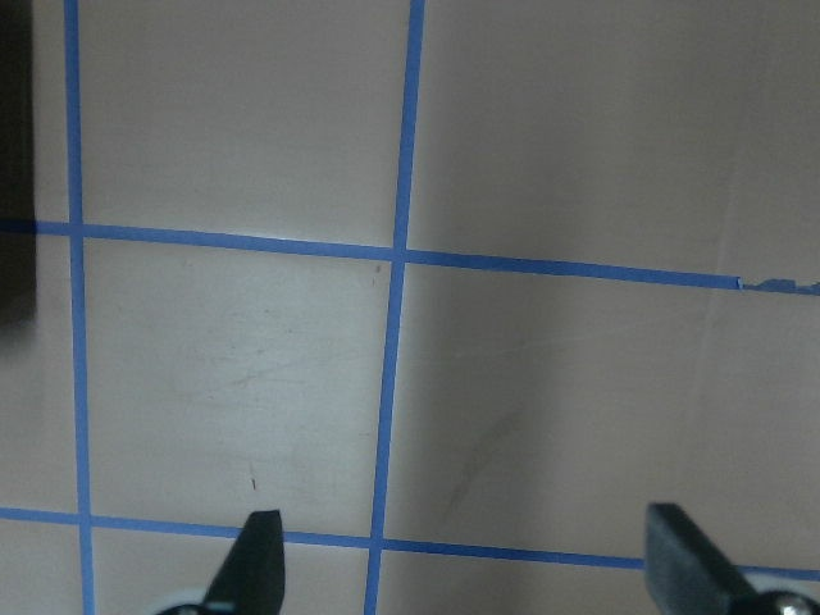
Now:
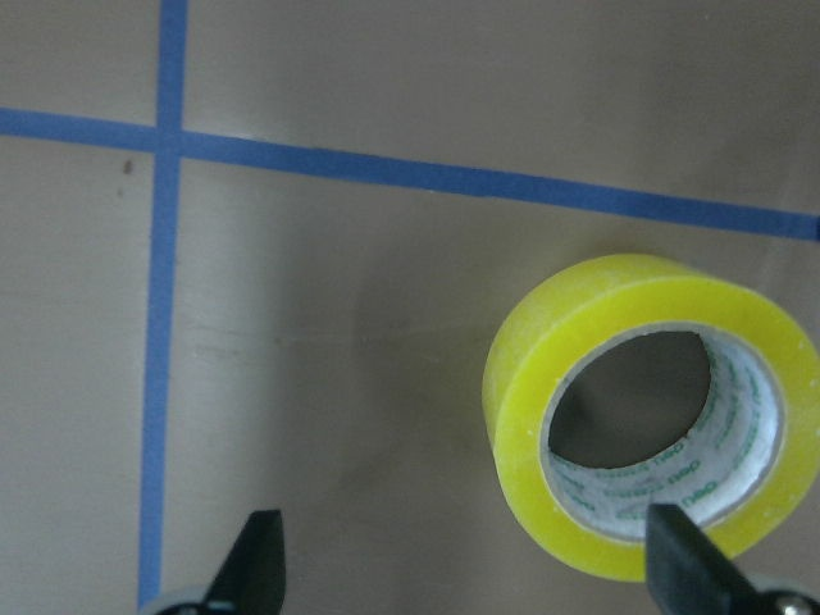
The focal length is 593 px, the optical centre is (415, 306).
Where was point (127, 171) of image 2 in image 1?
[378, 271]
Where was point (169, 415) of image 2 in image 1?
[393, 399]
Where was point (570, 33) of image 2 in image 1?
[604, 193]
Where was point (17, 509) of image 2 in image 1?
[303, 457]
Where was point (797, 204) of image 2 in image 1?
[727, 271]
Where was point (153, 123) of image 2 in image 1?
[391, 246]
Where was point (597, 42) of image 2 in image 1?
[618, 196]
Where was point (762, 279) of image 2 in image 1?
[712, 311]
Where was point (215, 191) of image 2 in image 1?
[422, 278]
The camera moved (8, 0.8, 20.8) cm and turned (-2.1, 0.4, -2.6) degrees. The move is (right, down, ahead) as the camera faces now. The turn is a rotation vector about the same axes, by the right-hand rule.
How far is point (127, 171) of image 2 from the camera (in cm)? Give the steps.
Match in image 1: (378, 271)
Lens distortion: small
With the camera's turn undone = (378, 271) rotated by (2.1, -0.4, 2.6) degrees = (376, 247)
Parallax in x = 376 − 127 = 249 px
Pixels from centre = 376 − 415 = -39 px
Depth = (focal length × move right − pixels from centre × move ahead) / parallax = (593 × 8 − (-39) × 20.8) / 249 = (4744 − (-811.2)) / 249 = 5555.2 / 249 = 22.3 cm
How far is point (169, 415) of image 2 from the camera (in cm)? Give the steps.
Match in image 1: (393, 399)
Lens distortion: small
With the camera's turn undone = (393, 399) rotated by (2.1, -0.4, 2.6) degrees = (385, 376)
Parallax in x = 385 − 169 = 216 px
Pixels from centre = 385 − 415 = -30 px
Depth = (focal length × move right − pixels from centre × move ahead) / parallax = (593 × 8 − (-30) × 20.8) / 216 = (4744 − (-624)) / 216 = 5368 / 216 = 24.9 cm
